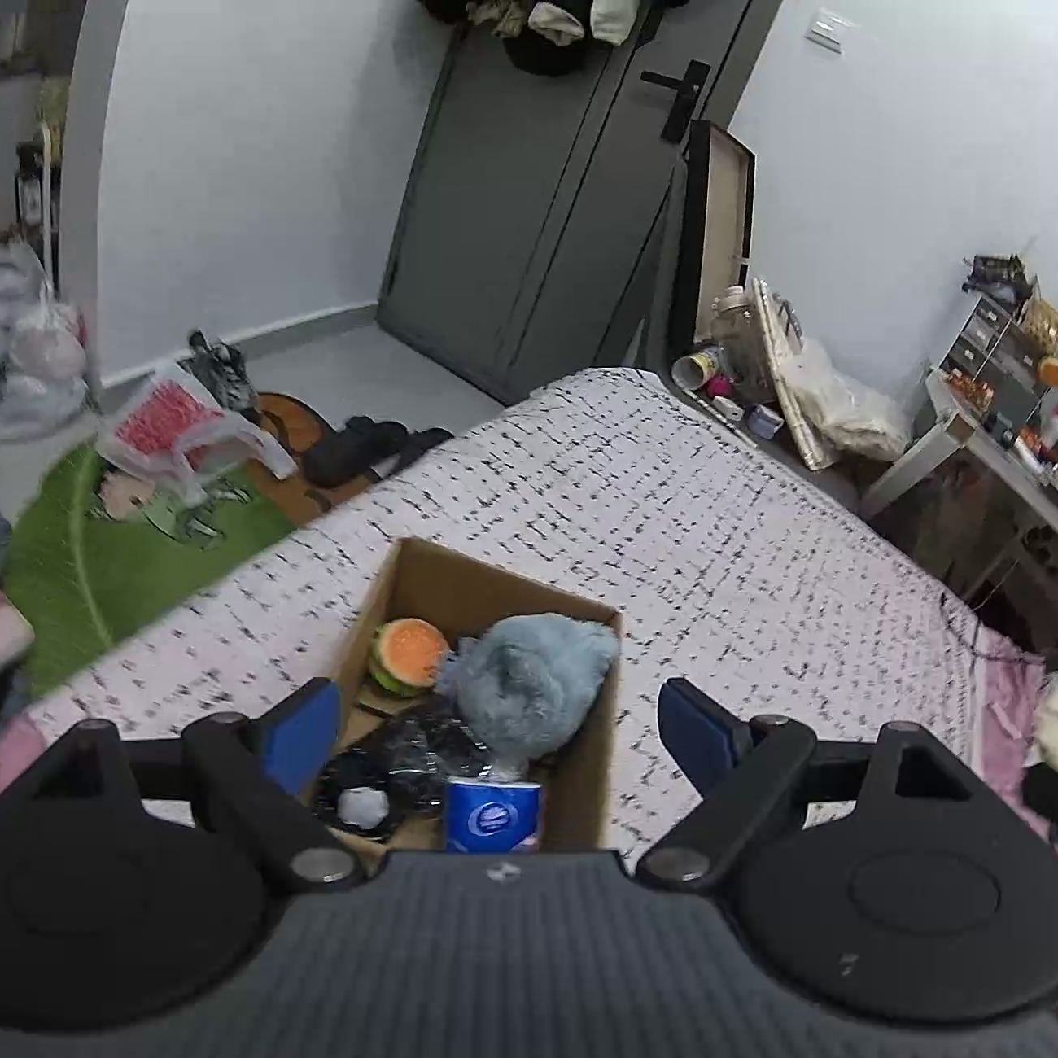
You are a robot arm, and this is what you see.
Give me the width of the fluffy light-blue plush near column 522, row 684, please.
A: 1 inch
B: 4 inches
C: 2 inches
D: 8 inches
B
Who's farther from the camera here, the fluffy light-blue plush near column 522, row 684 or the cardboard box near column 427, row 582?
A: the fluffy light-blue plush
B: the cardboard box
B
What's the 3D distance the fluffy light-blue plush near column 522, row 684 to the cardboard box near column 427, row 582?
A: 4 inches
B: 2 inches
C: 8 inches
A
